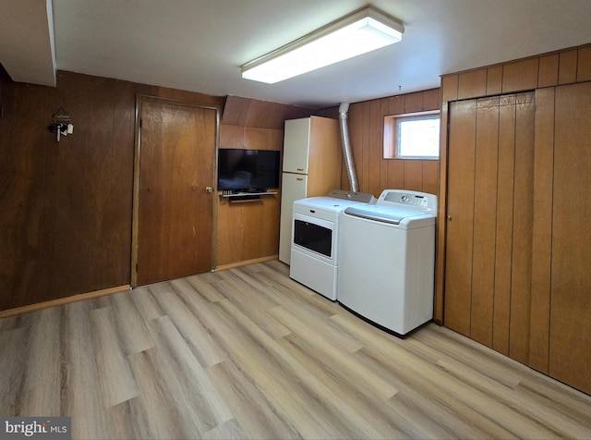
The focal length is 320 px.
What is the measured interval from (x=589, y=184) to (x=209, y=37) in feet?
8.24

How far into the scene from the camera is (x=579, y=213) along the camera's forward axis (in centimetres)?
200

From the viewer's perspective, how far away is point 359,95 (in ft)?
11.5

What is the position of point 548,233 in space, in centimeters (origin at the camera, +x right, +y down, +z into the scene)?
(169, 9, 213)

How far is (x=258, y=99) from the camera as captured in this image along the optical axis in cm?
386

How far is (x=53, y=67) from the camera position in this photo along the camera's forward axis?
7.41ft

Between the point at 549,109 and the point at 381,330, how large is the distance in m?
2.02

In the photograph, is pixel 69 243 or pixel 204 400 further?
pixel 69 243

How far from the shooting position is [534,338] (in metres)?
2.22

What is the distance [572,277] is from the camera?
2043mm

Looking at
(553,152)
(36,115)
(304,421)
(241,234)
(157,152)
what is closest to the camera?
(304,421)

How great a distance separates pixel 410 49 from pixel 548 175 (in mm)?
1236

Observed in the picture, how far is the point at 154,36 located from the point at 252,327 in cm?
225

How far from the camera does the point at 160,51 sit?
2285 mm

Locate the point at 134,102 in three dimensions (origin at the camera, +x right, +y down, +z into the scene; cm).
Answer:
(-164, -120, 325)

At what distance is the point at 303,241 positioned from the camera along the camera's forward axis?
366 cm

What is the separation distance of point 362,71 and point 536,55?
1169 mm

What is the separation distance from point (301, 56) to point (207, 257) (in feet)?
8.72

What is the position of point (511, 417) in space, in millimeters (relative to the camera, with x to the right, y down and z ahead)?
(1217, 1112, 1802)

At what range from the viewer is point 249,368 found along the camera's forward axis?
2178 mm

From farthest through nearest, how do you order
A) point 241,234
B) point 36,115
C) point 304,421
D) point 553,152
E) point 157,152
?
point 241,234 > point 157,152 > point 36,115 > point 553,152 > point 304,421

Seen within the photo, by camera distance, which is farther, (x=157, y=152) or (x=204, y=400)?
(x=157, y=152)

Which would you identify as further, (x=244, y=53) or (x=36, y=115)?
(x=36, y=115)
